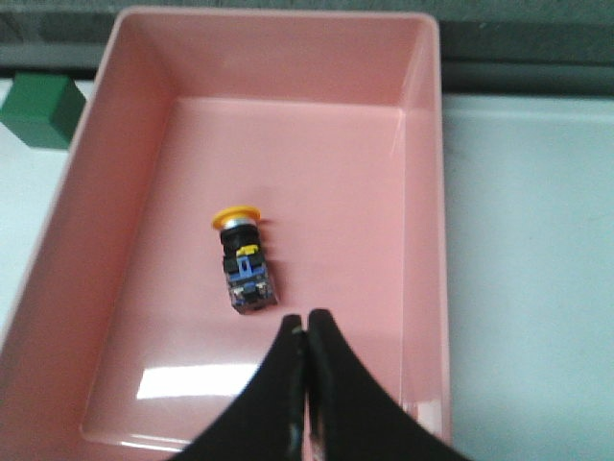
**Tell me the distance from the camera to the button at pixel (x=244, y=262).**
33.3 centimeters.

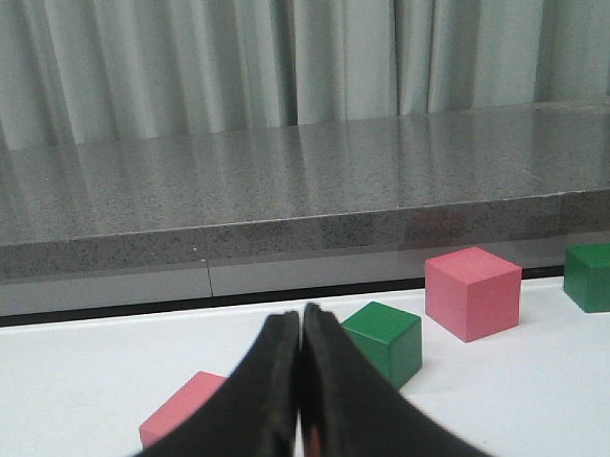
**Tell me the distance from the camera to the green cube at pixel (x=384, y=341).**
38.8 centimeters.

